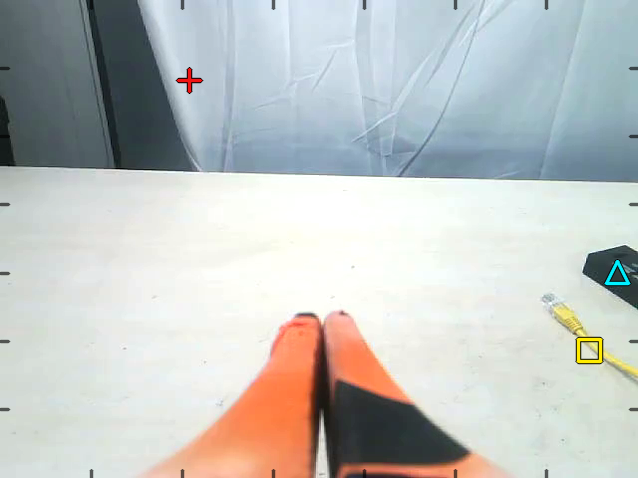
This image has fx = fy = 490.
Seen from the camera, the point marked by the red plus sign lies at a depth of 28.0 inches.
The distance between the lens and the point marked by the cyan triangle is 18.5 inches.
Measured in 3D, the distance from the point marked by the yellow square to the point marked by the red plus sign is 23.4 inches.
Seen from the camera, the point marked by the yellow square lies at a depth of 16.0 inches.
